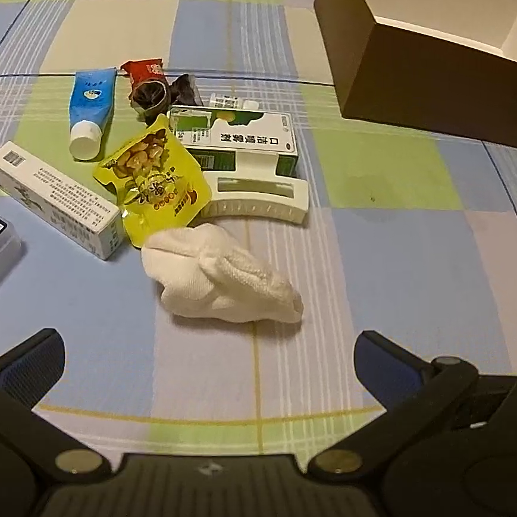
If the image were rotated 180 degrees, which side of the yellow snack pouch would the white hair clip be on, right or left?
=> left
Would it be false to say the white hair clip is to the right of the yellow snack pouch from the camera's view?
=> no
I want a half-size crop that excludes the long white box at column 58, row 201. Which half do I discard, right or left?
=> left
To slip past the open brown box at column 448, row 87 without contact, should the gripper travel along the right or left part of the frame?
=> left
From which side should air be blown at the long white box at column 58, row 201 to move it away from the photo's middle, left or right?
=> right
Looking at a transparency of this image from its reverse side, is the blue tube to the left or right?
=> right
